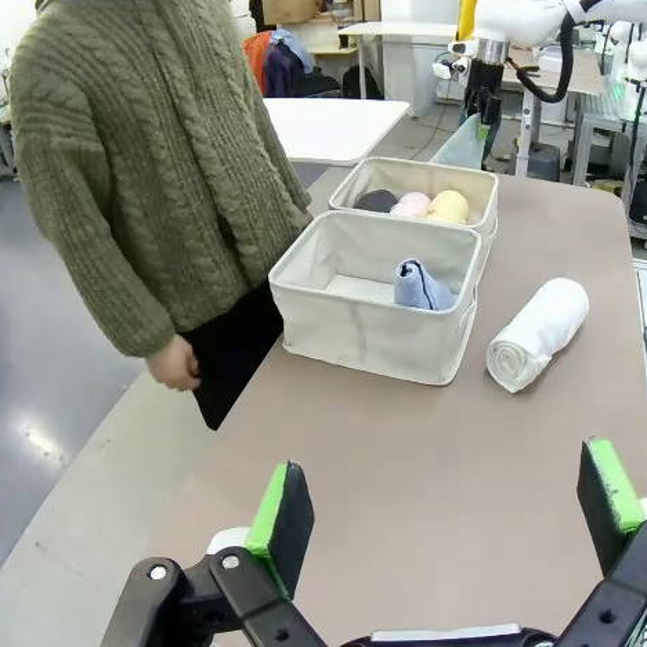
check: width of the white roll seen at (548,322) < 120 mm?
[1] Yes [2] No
[1]

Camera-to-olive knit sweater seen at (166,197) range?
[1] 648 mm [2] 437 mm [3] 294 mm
[1]

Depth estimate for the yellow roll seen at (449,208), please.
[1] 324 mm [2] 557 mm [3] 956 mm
[3]

